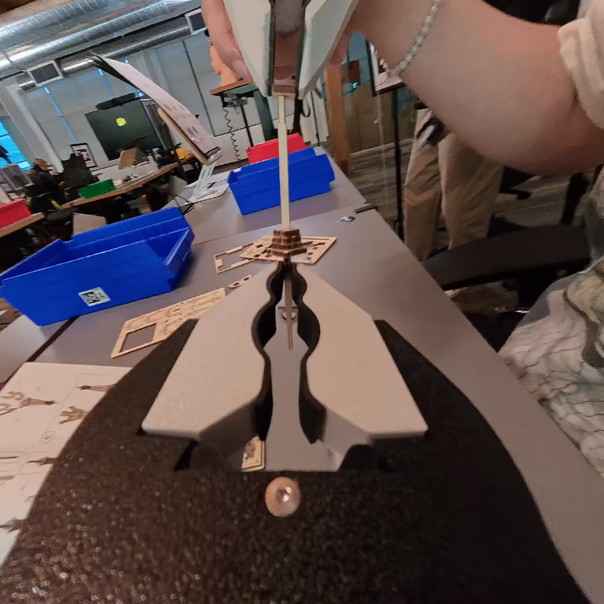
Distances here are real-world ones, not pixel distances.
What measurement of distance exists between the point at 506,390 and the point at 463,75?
25.0 cm

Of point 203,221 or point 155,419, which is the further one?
point 203,221

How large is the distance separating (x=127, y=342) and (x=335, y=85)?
3920 mm

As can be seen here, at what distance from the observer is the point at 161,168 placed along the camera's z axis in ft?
12.461

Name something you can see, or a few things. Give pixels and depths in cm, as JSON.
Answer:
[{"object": "blue bin", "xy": [95, 272], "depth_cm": 46.1}, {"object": "table", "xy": [371, 275], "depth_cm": 41.1}, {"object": "thin spire", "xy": [284, 166], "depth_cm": 13.0}]

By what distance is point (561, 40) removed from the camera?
0.241m

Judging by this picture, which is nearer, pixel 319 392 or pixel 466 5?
pixel 319 392

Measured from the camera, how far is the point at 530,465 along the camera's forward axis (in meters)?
0.191

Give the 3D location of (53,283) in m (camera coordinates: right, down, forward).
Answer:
(-0.415, -0.031, 0.461)

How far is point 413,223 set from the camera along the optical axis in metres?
1.453

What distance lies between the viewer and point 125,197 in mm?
3100

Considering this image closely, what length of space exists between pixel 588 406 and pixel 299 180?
756mm

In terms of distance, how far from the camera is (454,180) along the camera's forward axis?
3.386 feet

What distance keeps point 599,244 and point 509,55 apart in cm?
16.2

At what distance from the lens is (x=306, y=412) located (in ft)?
0.245

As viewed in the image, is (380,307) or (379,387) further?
(380,307)

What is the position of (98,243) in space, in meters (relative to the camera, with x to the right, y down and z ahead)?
(-0.461, -0.132, 0.629)

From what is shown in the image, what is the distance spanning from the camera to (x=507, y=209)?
211.9cm
